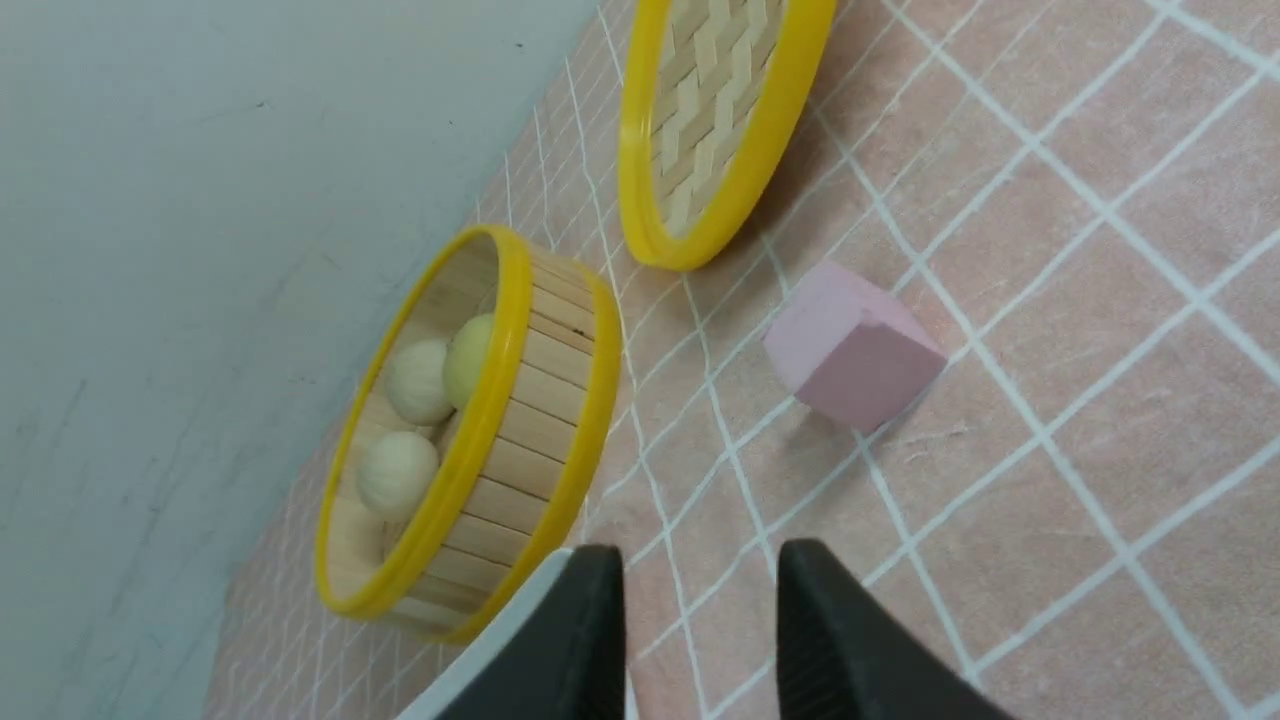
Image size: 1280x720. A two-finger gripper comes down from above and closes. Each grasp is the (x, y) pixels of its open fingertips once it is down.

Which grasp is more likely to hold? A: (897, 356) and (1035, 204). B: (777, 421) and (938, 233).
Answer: B

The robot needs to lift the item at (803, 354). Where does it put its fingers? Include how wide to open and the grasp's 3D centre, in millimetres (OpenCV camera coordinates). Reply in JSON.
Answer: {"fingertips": [[813, 422], [933, 287]], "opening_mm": 58, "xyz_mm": [67, -6, 286]}

